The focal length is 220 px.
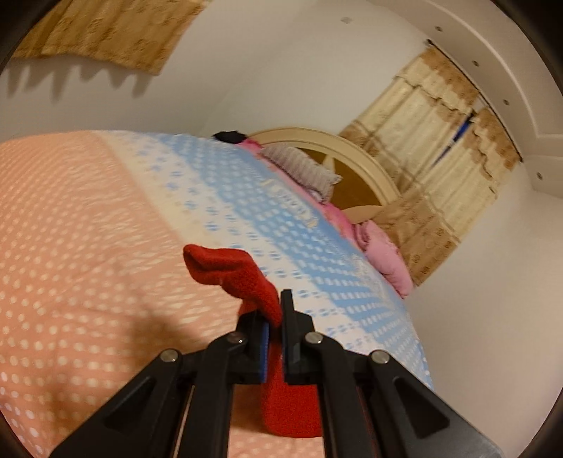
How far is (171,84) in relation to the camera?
110.3 cm

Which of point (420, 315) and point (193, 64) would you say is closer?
point (193, 64)

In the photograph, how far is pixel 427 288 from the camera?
175.3 cm

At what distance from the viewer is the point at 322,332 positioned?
0.43 metres

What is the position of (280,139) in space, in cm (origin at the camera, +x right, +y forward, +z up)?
(4.6, 169.9, 86.5)

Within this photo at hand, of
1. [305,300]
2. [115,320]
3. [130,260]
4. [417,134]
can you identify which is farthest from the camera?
[417,134]

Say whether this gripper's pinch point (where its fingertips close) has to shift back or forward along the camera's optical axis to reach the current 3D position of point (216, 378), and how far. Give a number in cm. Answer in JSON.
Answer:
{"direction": "back", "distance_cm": 7.5}

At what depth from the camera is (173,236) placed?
34.7 centimetres

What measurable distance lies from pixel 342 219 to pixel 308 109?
3.300 ft

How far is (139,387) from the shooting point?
47 mm

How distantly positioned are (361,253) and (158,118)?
1.77m

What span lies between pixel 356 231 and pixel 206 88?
5.628 feet

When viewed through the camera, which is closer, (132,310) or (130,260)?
(132,310)

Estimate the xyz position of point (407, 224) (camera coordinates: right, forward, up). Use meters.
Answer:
(1.128, 1.587, 0.138)

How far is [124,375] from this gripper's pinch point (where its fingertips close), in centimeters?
18.4

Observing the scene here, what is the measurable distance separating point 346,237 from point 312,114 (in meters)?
1.12

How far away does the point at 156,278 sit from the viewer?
265 millimetres

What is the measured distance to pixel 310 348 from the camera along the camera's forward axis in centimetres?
7.5

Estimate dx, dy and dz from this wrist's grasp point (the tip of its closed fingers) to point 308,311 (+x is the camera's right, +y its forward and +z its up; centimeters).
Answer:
(7.2, 32.1, -12.1)

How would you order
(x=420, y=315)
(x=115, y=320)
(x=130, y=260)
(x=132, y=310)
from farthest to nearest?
(x=420, y=315) > (x=130, y=260) > (x=132, y=310) > (x=115, y=320)

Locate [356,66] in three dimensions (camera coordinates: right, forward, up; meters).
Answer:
(0.728, 1.363, 1.562)

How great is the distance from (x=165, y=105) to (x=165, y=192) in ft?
4.48

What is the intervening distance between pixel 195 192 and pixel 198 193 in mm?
11

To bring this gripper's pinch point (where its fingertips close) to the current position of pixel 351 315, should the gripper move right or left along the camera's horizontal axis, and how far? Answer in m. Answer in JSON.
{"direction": "right", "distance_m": 0.226}

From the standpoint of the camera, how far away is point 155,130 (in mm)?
1364

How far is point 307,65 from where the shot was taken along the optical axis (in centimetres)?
147.2
